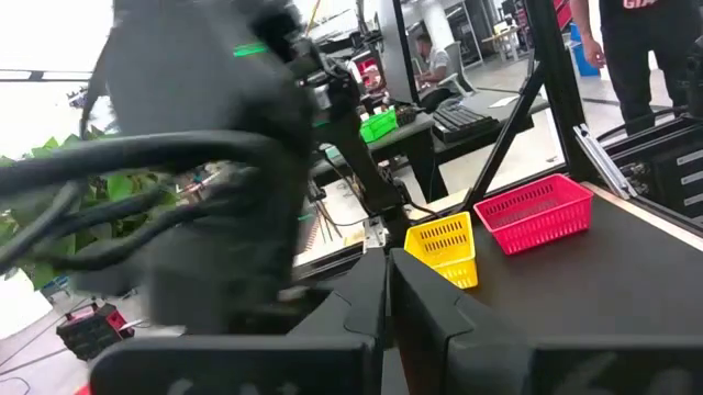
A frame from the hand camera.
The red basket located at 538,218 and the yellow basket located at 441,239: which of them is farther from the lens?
yellow basket
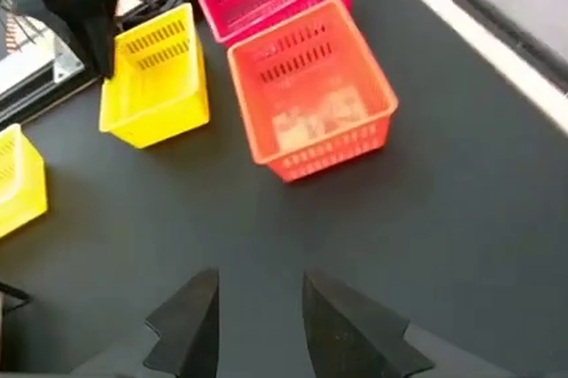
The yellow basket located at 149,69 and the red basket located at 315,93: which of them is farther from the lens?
yellow basket
